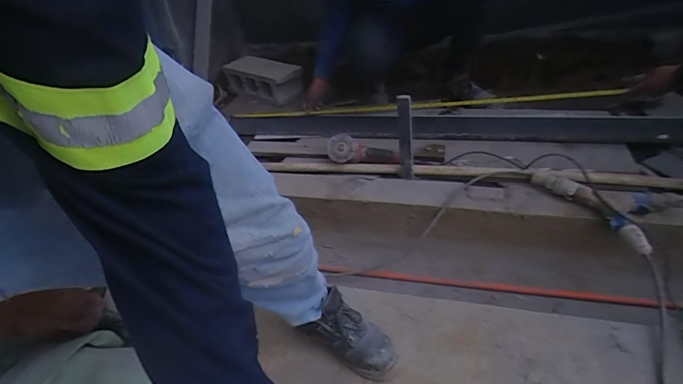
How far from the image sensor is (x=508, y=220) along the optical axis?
111.8cm

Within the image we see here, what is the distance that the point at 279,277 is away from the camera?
561 millimetres

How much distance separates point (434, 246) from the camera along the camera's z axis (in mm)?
1240

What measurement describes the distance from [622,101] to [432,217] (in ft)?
2.76

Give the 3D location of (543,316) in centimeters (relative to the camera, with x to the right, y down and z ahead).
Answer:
(47.4, 29.2, 90.2)

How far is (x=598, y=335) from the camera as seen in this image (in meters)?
0.84

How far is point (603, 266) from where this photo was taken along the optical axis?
1094 mm

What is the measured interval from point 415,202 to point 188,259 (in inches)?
39.49

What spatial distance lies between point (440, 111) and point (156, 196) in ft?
4.58

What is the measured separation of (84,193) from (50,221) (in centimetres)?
16.1

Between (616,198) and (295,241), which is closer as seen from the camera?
(295,241)

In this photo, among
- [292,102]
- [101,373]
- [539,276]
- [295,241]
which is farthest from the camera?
[292,102]

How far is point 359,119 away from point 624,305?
41.86 inches

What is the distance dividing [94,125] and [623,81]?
6.823 ft

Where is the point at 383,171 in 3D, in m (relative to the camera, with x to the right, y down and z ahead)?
(0.142, -0.069, 1.288)

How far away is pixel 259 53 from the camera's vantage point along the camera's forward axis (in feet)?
6.55

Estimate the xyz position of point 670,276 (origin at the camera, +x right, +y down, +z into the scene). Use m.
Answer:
(0.958, 0.245, 1.118)

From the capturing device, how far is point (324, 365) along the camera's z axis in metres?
0.87

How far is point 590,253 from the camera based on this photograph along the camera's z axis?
1091mm

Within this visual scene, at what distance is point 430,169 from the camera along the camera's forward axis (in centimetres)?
127.7

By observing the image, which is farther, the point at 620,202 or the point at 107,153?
the point at 620,202

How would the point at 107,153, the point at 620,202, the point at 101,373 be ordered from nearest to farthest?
the point at 107,153, the point at 101,373, the point at 620,202

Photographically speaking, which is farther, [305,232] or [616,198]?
[616,198]
